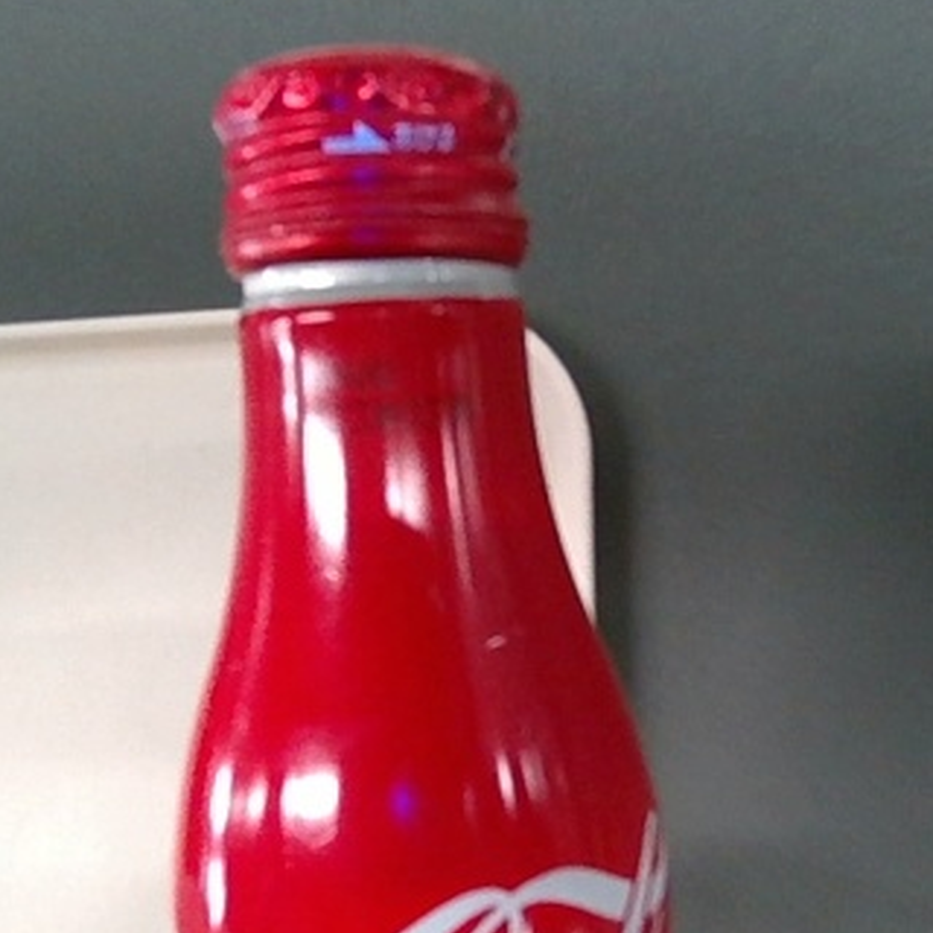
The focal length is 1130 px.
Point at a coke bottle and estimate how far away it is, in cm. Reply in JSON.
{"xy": [427, 890], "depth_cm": 9.5}
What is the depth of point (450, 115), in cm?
10.0
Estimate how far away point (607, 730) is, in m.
0.105
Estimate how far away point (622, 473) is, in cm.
24.8
